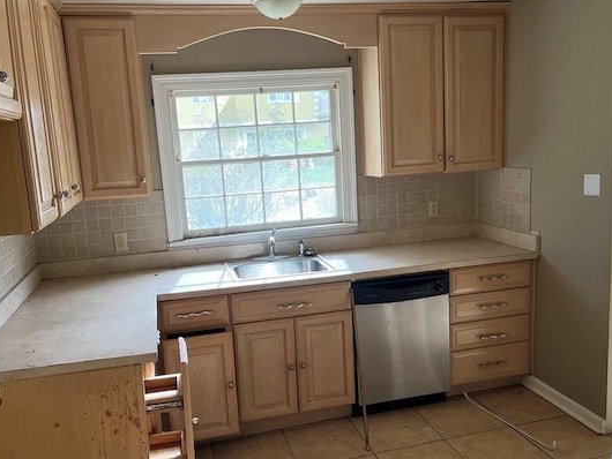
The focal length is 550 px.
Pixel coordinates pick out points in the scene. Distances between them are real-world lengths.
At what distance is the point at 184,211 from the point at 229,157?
0.42 meters

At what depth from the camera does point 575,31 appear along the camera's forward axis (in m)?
2.75

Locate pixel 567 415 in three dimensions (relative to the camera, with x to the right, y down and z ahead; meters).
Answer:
(1.41, 1.01, 2.98)

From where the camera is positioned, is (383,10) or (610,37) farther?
(383,10)

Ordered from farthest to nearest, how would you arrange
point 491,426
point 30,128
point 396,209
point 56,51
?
point 396,209 → point 491,426 → point 56,51 → point 30,128

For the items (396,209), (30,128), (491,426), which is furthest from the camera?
(396,209)

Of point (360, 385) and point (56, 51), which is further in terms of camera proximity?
point (360, 385)

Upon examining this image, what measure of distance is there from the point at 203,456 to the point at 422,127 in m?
2.17

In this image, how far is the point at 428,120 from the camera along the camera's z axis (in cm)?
324

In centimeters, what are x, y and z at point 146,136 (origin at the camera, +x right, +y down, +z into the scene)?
(-84, -49, 290)

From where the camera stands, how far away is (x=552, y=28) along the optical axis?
9.52 ft

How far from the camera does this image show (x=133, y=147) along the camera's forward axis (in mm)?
2882

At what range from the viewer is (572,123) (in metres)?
2.83

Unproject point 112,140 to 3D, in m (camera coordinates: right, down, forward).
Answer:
(-0.99, -0.46, 2.84)

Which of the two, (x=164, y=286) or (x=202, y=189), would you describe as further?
(x=202, y=189)

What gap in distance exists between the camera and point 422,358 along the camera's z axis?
3.09m

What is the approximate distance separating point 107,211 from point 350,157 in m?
1.49

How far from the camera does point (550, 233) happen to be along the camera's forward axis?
120 inches

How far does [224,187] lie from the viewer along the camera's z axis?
132 inches

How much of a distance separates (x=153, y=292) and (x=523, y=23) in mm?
2482

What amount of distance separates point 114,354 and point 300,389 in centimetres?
130

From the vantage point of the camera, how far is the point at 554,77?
2.92 meters

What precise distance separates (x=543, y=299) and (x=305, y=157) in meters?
1.63
